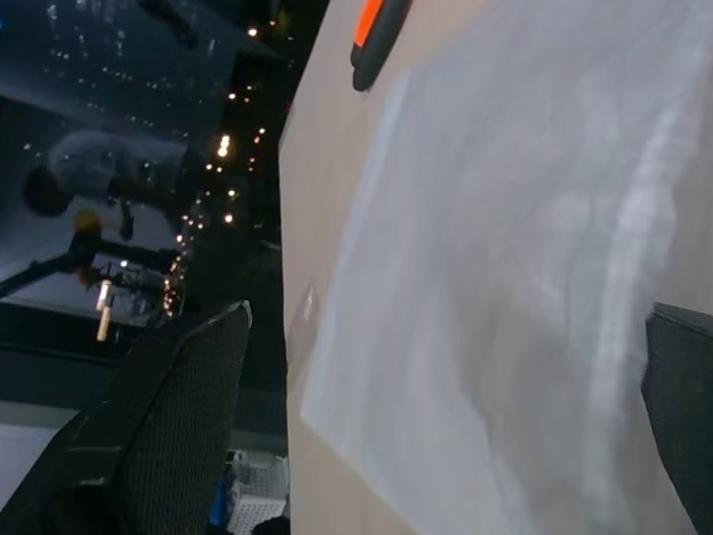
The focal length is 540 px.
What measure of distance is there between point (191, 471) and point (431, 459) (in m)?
0.12

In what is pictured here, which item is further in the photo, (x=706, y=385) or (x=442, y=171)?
(x=442, y=171)

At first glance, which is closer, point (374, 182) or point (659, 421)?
point (659, 421)

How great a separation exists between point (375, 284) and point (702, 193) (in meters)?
0.18

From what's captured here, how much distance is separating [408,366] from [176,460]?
0.485 ft

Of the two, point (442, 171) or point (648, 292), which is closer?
point (648, 292)

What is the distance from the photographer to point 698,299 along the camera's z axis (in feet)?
0.32

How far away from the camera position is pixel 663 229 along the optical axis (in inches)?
4.09

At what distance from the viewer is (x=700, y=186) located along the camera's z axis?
0.10m

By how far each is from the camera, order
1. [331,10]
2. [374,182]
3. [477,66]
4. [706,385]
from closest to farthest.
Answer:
[706,385], [477,66], [374,182], [331,10]

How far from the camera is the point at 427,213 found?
0.751 ft

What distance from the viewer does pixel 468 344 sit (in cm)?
16.8

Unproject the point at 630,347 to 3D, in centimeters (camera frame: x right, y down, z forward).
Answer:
(5.1, 1.5, 9.8)

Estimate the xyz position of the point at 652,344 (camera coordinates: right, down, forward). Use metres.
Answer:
(0.051, 0.013, 0.090)

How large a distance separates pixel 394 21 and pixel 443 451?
278 mm

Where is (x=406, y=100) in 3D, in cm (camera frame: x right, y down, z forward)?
(2.8, -9.2, 29.6)

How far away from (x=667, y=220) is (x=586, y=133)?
0.138ft

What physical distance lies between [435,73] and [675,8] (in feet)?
0.50

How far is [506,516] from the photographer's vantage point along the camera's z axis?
12.5 centimetres

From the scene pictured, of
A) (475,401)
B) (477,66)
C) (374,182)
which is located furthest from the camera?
(374,182)

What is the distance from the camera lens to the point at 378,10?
1.160ft

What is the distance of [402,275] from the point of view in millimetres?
238

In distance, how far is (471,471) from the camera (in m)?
0.15
